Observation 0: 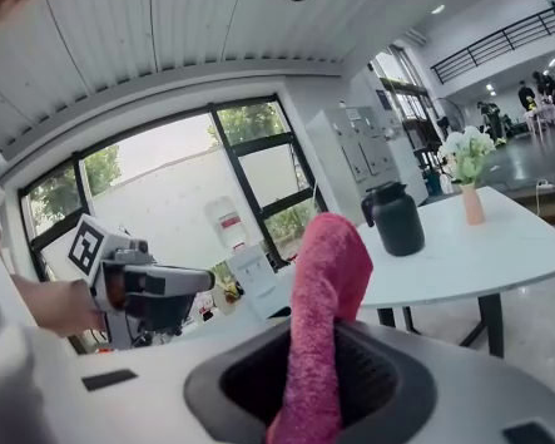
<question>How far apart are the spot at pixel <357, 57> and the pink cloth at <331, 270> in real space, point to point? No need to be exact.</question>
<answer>3.6 m</answer>
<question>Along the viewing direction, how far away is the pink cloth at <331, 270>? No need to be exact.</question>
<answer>Looks like 0.1 m.</answer>
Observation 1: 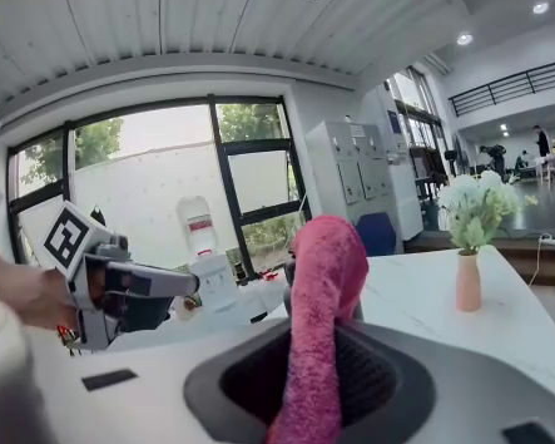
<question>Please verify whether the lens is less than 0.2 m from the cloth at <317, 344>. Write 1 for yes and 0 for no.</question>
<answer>1</answer>
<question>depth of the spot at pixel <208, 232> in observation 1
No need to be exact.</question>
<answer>Depth: 1.5 m.</answer>
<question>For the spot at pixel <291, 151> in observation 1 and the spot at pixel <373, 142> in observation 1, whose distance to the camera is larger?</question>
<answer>The spot at pixel <291, 151> in observation 1, by depth.</answer>
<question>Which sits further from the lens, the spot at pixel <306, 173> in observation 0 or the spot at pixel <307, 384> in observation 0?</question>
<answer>The spot at pixel <306, 173> in observation 0, by depth.</answer>
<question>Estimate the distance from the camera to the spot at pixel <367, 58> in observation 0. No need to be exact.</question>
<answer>2.1 m from the camera.</answer>
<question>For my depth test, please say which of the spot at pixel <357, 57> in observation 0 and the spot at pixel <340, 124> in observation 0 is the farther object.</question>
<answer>The spot at pixel <357, 57> in observation 0, I'd say.</answer>
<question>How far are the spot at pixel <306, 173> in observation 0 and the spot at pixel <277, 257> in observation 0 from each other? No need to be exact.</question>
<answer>~1.2 m</answer>
